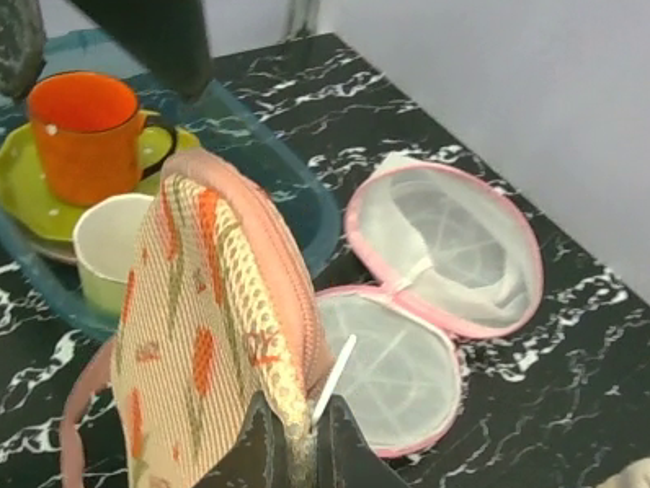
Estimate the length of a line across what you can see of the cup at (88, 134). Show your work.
Real size ≈ 9.6 cm
Endpoints: (38, 151), (150, 114)
Apparent size = √((150 - 38)² + (151 - 114)²) = 118 px
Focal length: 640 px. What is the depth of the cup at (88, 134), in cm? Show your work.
Depth = focal length · real size / apparent size = 640 · 9.6 / 118 = 52.1 cm
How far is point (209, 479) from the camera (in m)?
0.09
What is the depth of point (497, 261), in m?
0.63
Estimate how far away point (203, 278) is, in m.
0.18
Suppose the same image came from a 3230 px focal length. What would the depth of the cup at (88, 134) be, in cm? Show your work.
Depth = focal length · real size / apparent size = 3230 · 9.6 / 118 = 262.8 cm
